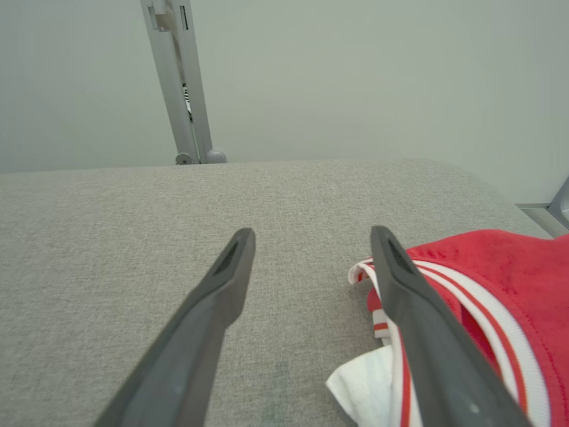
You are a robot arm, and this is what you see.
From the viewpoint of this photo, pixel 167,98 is 22.4 inches away.
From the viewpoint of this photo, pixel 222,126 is 24.3 inches away.
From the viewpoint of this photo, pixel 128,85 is 21.5 inches away.
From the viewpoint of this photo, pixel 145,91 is 21.9 inches away.
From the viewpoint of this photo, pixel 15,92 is 21.0 inches away.
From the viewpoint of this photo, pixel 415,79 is 22.5 inches away.
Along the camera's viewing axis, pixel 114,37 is 19.6 inches out.
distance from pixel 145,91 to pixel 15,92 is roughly 9.1 inches
